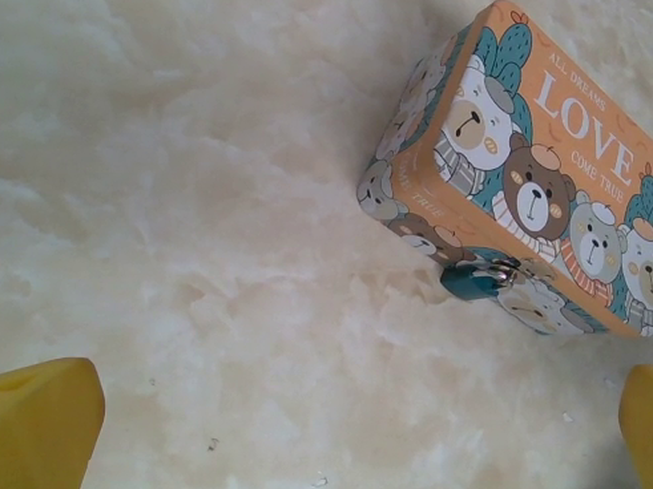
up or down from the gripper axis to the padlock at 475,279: Down.
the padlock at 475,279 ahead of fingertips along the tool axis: 17.7 centimetres.
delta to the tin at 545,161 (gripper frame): Right: 9.7 centimetres, down: 3.1 centimetres and forward: 18.7 centimetres.
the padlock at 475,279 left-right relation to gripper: Right.
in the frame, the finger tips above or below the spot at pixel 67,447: Above.
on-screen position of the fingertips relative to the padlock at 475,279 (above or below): Below.
